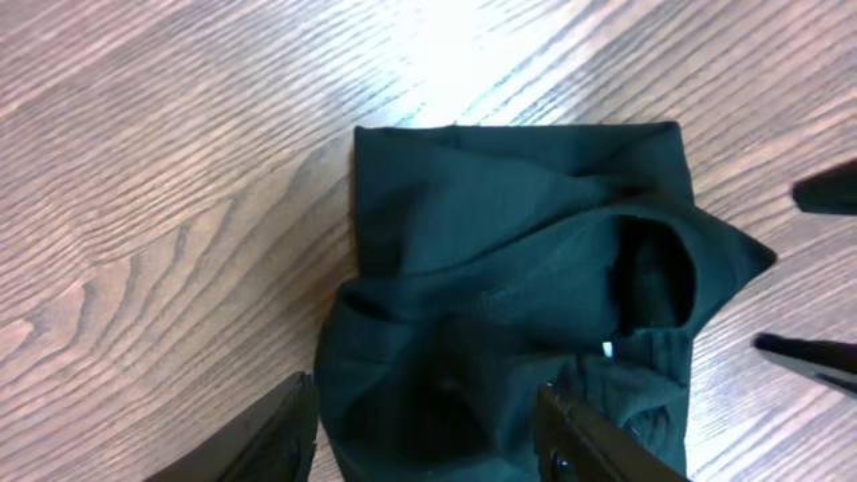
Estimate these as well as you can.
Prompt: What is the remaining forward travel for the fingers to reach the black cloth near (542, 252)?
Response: 103 mm

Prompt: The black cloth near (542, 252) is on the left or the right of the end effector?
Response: Right

